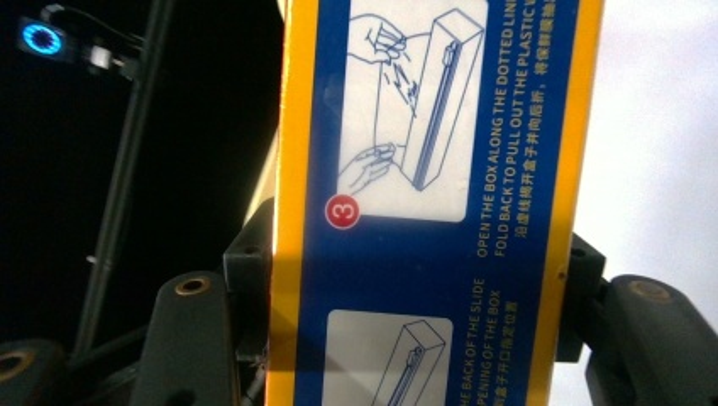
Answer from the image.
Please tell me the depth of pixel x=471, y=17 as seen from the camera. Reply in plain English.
From the lens, pixel x=471, y=17 is about 66 millimetres away.
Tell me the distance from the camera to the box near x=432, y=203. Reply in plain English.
Relative to the camera, the box near x=432, y=203 sits at a depth of 70 millimetres.
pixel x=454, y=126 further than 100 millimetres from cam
no
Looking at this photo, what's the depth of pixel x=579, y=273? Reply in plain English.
The distance between the lens and pixel x=579, y=273 is 74 millimetres.
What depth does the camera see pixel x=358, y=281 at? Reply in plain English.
Pixel x=358, y=281 sits 72 millimetres from the camera.
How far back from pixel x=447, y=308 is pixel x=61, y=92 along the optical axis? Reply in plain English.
The range offset of pixel x=61, y=92 beyond pixel x=447, y=308 is 766 millimetres.
